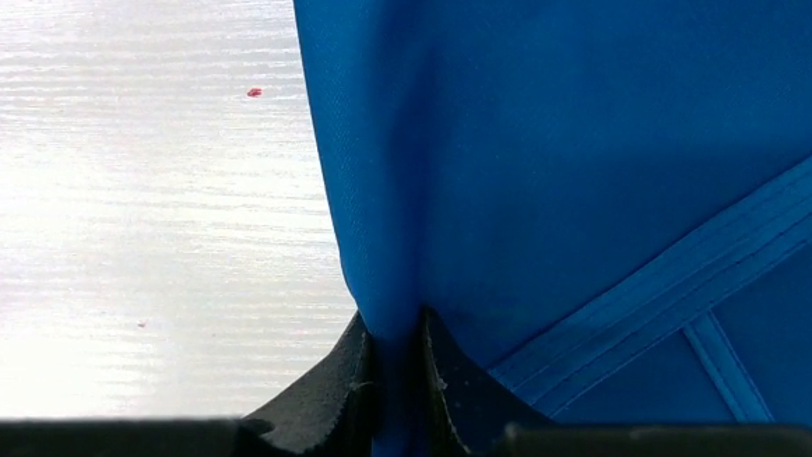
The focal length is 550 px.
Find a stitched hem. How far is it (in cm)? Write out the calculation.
Pixel: (686, 274)
Edge pixels: (669, 247), (711, 309)
Apparent size = √((711 - 669)² + (309 - 247)²) = 75 px
Physical size ≈ 1.8 cm
Distance = focal length · physical size / apparent size = 550 · 1.8 / 75 = 13.2 cm
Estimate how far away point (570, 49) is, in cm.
11.7
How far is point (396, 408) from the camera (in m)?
0.136
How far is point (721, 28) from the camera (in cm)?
11.2
